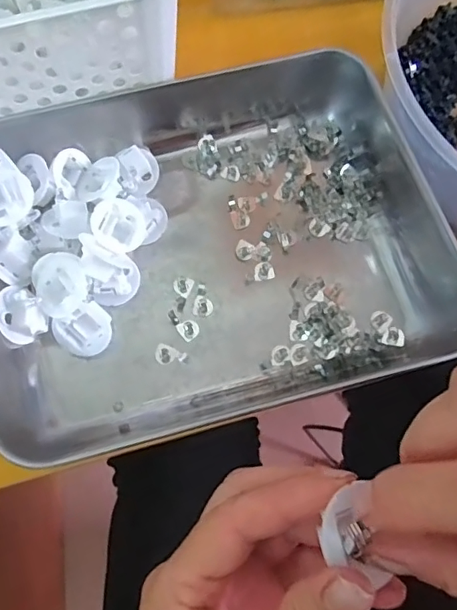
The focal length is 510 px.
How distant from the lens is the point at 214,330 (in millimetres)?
299

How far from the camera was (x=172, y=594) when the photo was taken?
183mm

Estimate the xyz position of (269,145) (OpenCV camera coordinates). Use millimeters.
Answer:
(27, -107, 338)

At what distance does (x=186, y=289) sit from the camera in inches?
12.01

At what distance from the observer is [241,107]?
13.68 inches

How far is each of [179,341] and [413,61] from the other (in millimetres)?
243

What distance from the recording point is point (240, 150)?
33.4cm

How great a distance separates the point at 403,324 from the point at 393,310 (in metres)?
0.01

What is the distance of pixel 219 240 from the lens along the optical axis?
0.32 metres

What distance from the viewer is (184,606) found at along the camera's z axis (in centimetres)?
18.1

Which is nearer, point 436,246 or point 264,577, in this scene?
point 264,577

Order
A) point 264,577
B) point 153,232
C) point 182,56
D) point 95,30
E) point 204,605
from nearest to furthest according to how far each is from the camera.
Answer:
point 204,605 < point 264,577 < point 95,30 < point 153,232 < point 182,56

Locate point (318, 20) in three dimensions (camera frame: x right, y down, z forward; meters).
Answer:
(0.070, -0.220, 0.388)

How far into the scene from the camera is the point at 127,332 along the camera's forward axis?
297 millimetres

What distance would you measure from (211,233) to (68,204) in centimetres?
8.8

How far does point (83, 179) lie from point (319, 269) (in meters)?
0.16

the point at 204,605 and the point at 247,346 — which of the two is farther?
the point at 247,346

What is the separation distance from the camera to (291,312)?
303 millimetres

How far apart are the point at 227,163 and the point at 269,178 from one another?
30mm

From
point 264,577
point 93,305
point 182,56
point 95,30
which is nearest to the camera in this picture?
point 264,577

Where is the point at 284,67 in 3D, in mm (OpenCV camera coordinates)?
(37, -156, 330)

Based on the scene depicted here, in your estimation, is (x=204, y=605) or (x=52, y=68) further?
(x=52, y=68)
